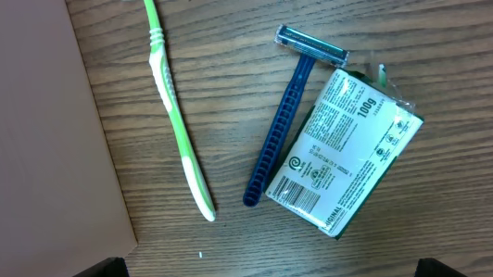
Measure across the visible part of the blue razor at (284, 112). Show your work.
Real size: about 11.4 cm
Edge pixels: (246, 205), (315, 38)
Size in the image = sqrt((315 - 246)^2 + (205 - 38)^2) = 181 px
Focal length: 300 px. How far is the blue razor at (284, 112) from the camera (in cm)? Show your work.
Distance = focal length * real size / size in the image = 300 * 11.4 / 181 = 18.9 cm
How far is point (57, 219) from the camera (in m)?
0.166
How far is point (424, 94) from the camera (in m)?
0.185
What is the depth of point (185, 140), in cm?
20.1
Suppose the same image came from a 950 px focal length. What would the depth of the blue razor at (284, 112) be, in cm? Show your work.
Distance = focal length * real size / size in the image = 950 * 11.4 / 181 = 59.8 cm
